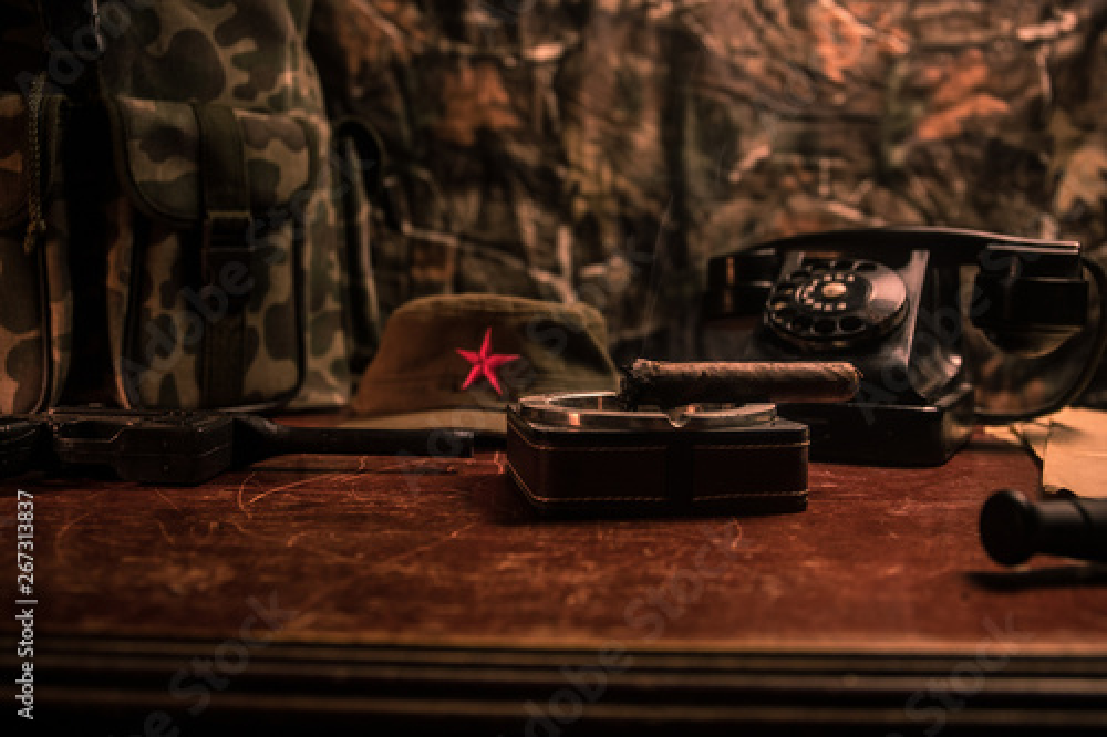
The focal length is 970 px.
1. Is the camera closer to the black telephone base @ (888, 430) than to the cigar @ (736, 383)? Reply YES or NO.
NO.
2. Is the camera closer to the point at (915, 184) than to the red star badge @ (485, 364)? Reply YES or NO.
NO.
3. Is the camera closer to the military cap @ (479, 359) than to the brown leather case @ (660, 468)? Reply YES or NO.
NO.
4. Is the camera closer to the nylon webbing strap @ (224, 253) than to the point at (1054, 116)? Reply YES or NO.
YES.
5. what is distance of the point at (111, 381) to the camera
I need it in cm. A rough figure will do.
71
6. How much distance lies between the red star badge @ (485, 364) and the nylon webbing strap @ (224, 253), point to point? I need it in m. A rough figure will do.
0.21
